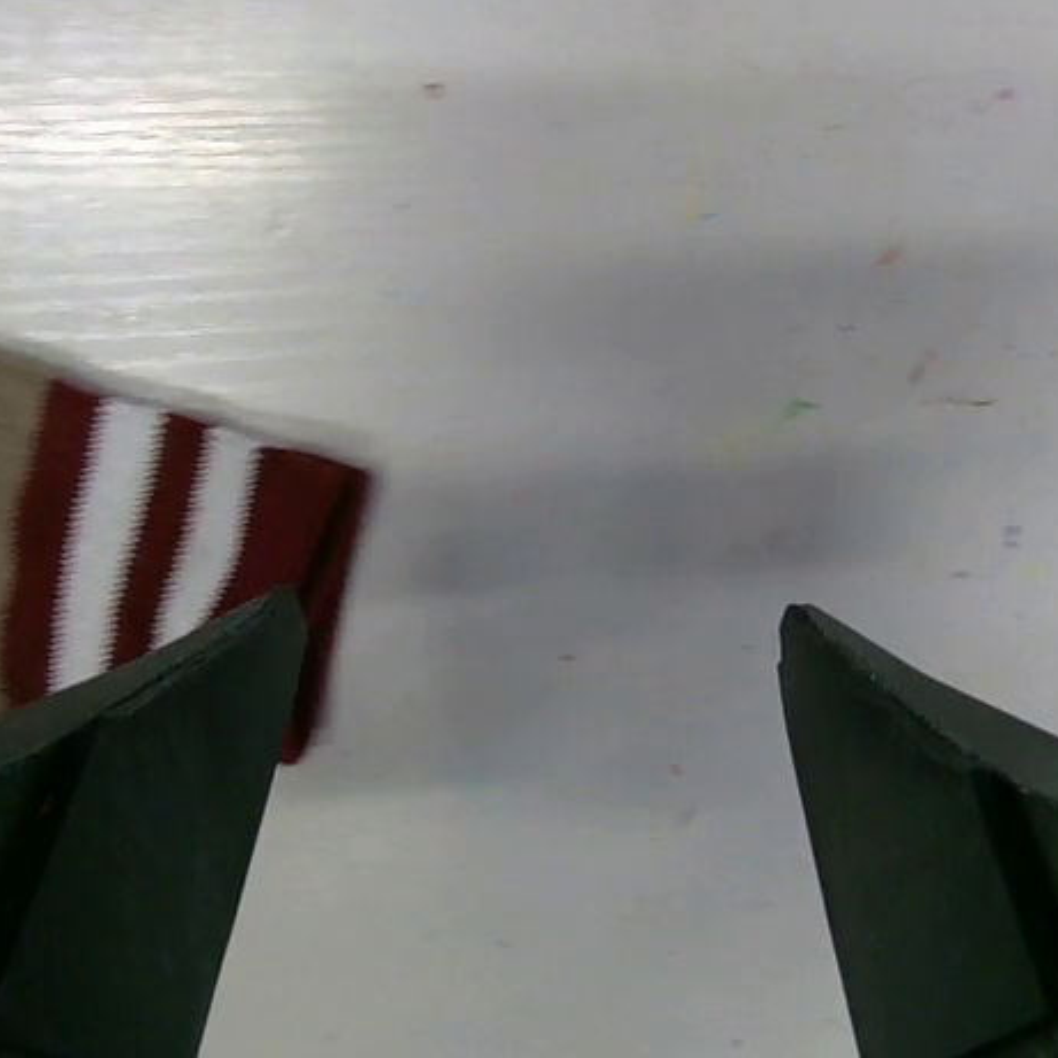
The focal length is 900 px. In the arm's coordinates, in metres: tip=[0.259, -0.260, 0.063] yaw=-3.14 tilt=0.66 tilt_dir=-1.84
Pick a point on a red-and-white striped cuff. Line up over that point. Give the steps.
Red-and-white striped cuff: pixel (175, 542)
Spot straight below the gripper: (499, 533)
Offset right in the image ≈ -0.068 m
Offset up in the image ≈ 0.001 m
Image right, in the arm's axes = (cos(yaw), sin(yaw)) = (cos(-3.14), sin(-3.14)) = (-1.000, -0.002)
Image up, in the arm's axes = (-sin(yaw), cos(yaw)) = (0.002, -1.000)
Move = offset right * image right + offset up * image up = -0.068 * (-1.000, -0.002) + 0.001 * (0.002, -1.000) = (0.068, -0.001) m
Target = tip + move = (0.259, -0.260) + (0.068, -0.001) = (0.327, -0.261) m
Length of the move = sqrt(0.068^2 + (-0.001)^2) = 0.068 m
Lined up already (within 0.02 m)? 0.068 >= 0.02, so no
